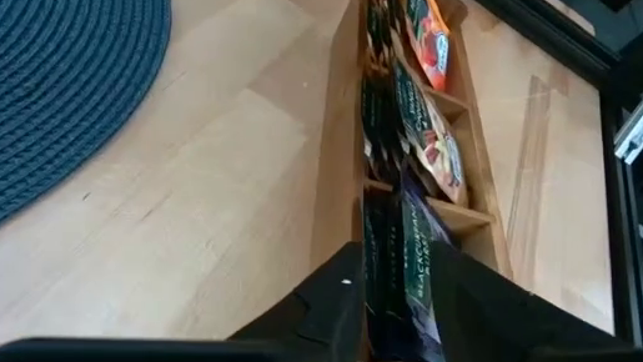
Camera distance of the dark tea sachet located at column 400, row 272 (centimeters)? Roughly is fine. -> 13 centimeters
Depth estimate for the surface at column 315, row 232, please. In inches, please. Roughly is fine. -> 8 inches
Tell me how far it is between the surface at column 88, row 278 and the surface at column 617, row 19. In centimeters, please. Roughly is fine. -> 77 centimeters
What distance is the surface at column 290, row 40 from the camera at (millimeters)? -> 278 millimeters
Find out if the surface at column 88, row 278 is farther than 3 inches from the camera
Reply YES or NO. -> YES
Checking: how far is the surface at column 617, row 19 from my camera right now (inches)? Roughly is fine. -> 24 inches
